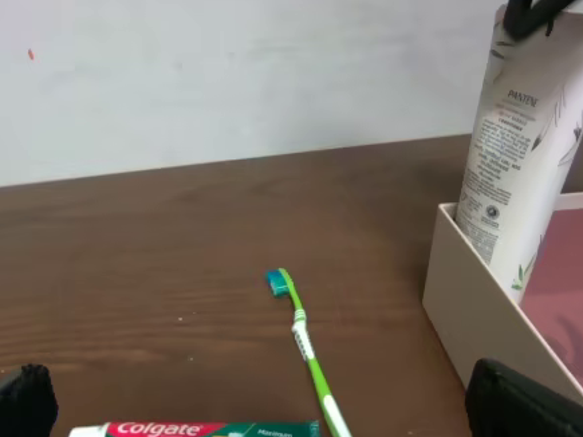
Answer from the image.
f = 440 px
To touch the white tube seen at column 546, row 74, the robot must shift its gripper 14.6 centimeters to the right, 4.8 centimeters up and 15.3 centimeters forward.
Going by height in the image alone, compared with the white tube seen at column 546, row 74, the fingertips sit lower.
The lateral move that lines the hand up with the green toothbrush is 2.6 centimeters to the right.
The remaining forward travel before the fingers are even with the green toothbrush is 24.7 centimeters.
